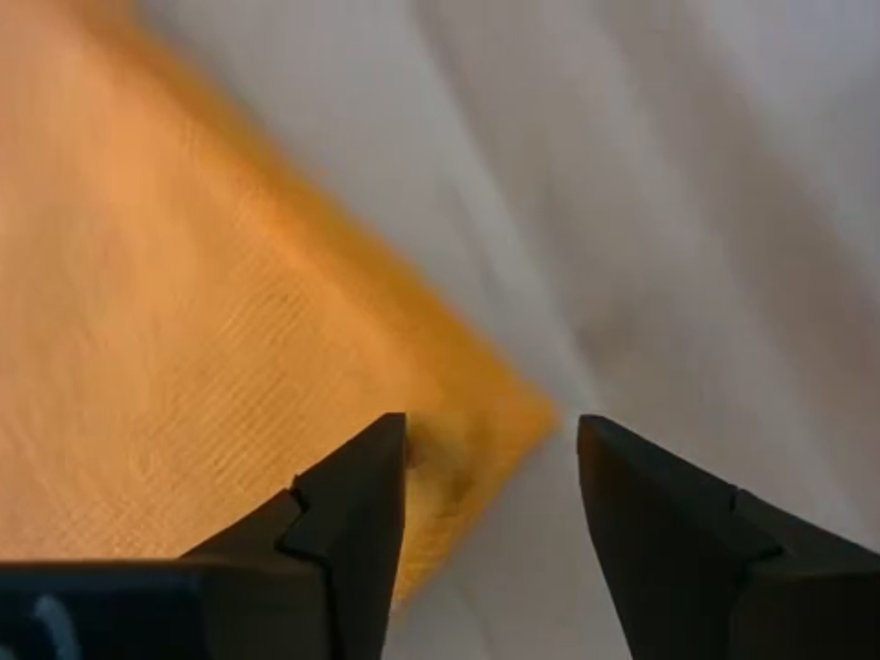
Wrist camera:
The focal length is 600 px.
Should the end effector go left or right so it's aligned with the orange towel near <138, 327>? I'd say left.
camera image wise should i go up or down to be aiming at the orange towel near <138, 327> It has to go up to point at the orange towel near <138, 327>.
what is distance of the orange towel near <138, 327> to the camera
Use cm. Close to 11.8 cm.
